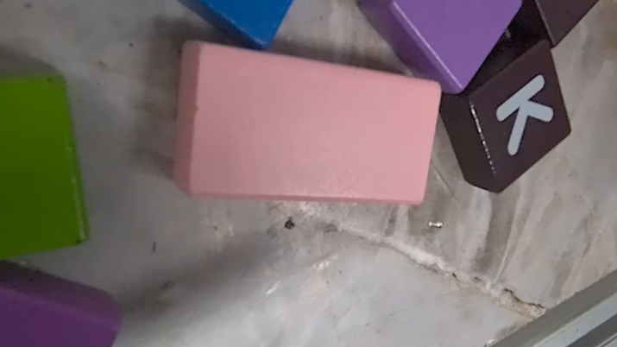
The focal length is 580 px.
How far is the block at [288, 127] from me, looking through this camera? It's 4.9 inches away.
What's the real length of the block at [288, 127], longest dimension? That's around 2.4 inches.
